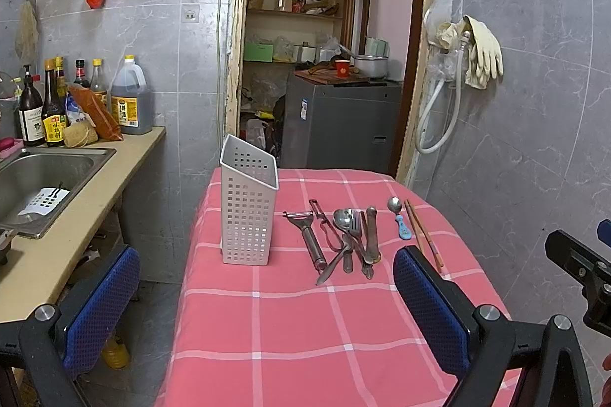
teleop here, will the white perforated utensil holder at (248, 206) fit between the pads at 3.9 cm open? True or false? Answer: False
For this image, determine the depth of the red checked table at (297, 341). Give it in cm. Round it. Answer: 30 cm, roughly.
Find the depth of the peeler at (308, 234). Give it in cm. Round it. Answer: I'd say 51 cm.
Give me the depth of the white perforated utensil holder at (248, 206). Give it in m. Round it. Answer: Roughly 0.40 m from the viewpoint.
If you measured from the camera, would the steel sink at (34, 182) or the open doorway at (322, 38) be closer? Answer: Should be the steel sink.
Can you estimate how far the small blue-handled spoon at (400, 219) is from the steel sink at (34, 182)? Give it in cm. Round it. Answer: The distance is about 97 cm.
